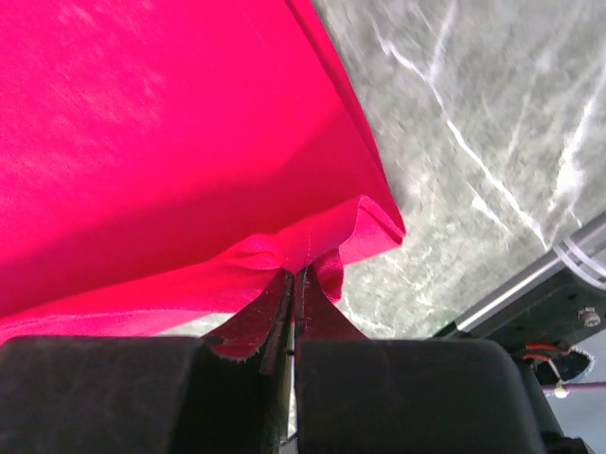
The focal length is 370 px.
Question: Estimate how far from the lens pixel (23,85) is. [centimetres] Answer in JSON.
Answer: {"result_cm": 14.6}

Question: Estimate how far from the lens pixel (164,319) is. [centimetres] Answer in JSON.
Answer: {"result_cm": 23.0}

Question: Estimate how far from the lens pixel (418,168) is. [centimetres] Answer in JSON.
Answer: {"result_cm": 17.9}

Question: Estimate how far from the lens pixel (31,59) is. [centimetres] Answer in JSON.
Answer: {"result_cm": 14.0}

Question: Estimate how far from the lens pixel (412,218) is. [centimetres] Answer in JSON.
Answer: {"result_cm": 19.9}

